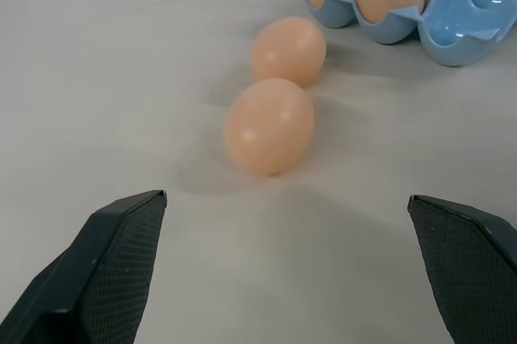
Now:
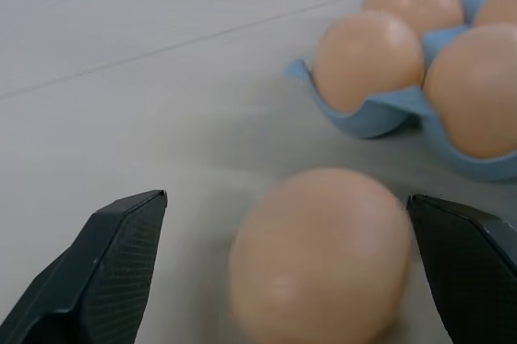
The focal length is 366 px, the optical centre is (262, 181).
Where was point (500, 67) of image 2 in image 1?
out of view
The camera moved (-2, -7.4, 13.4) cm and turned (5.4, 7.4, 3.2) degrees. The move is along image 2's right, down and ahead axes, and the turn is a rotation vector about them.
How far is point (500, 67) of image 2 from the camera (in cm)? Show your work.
Same point in image 1: out of view, so can't triangulate
Depth by eye: about 9.9 cm
